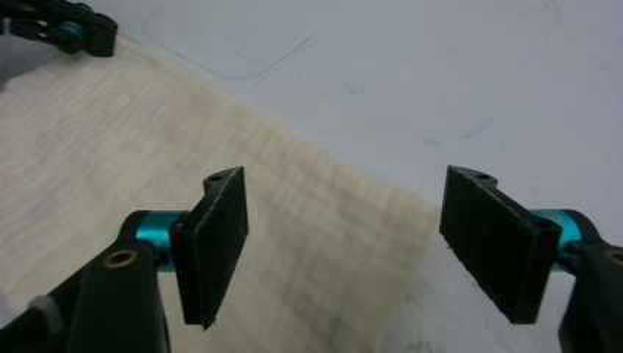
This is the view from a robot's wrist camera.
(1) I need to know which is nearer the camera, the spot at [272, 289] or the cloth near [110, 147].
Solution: The spot at [272, 289], I think.
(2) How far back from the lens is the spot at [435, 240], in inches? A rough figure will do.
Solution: 5 in from the camera.
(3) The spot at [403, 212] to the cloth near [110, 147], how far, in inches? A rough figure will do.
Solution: Around 7 in.
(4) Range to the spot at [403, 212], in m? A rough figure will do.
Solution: Close to 0.15 m.
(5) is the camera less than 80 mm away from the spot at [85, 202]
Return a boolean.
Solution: false
